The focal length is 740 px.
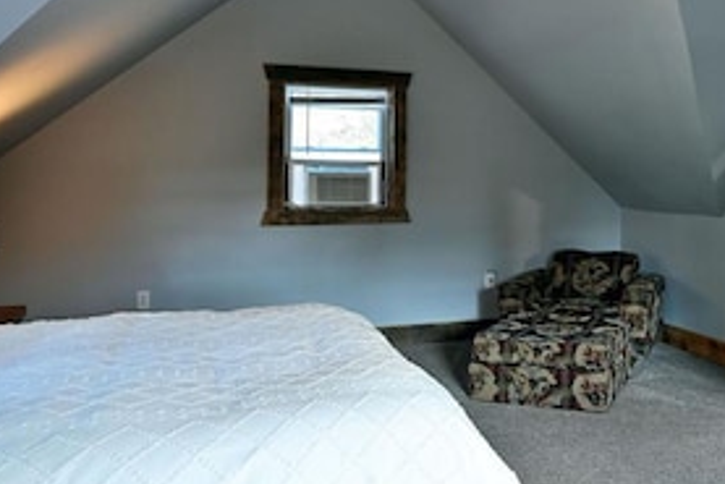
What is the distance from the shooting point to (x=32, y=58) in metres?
3.36

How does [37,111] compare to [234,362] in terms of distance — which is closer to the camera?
[234,362]

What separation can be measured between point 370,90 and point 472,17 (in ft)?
3.15

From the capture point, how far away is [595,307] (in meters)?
4.68

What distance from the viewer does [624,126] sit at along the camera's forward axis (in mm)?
4322

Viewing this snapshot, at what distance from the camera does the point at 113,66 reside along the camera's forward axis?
463 cm

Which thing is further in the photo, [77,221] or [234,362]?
[77,221]

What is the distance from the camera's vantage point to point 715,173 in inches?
157

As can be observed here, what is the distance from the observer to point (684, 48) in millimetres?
3244

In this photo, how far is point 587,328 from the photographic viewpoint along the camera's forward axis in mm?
4065

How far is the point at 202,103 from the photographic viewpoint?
5118mm

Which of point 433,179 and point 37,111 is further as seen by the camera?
point 433,179

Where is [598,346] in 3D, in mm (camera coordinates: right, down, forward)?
(1245, 550, 3781)

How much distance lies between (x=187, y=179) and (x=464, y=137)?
1896mm

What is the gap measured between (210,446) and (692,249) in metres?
4.05

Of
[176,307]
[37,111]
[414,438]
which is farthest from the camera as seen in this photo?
[176,307]

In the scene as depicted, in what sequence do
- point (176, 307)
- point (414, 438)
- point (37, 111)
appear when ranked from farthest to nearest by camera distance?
point (176, 307), point (37, 111), point (414, 438)

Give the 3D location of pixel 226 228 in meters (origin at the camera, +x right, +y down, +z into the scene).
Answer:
(-0.84, -0.11, 5.23)

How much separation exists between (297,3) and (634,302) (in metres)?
3.01

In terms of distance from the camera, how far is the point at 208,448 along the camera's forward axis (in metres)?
1.66

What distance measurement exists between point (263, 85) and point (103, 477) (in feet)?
12.7

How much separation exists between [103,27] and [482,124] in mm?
2728

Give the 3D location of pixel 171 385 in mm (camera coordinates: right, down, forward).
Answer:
(-450, 351, 2066)
